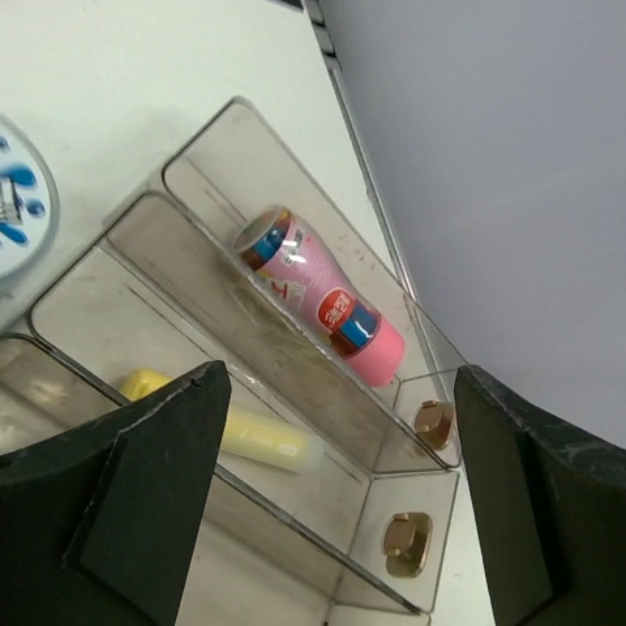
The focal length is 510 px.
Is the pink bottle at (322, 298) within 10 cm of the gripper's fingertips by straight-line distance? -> No
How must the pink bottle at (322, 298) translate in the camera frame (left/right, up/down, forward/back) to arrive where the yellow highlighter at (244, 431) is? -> Left: 3.9 cm; down: 7.0 cm; back: 2.7 cm
